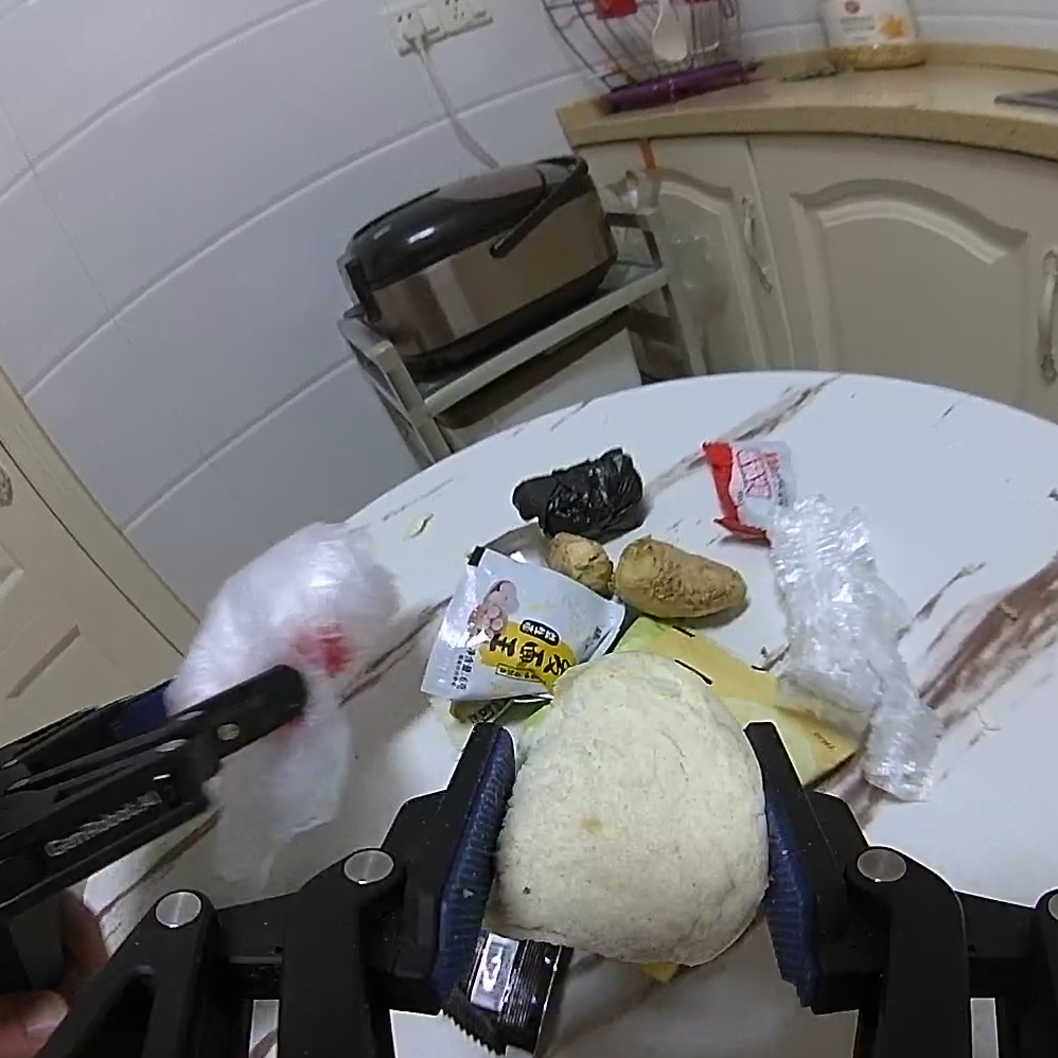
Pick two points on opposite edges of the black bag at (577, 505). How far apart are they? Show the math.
Physical span: about 5.0 cm
Endpoints: (535, 521), (642, 483)
Span in the image = sqrt((642 - 535)^2 + (521 - 483)^2) = 114 px
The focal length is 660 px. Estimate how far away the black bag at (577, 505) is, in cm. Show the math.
Depth = focal length * physical span / span in the image = 660 * 5.0 / 114 = 28.9 cm
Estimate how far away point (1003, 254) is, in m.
0.511
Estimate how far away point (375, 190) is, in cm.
87.1
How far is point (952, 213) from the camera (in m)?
0.529
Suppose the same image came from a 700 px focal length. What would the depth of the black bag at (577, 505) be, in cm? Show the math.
Depth = focal length * physical span / span in the image = 700 * 5.0 / 114 = 30.7 cm
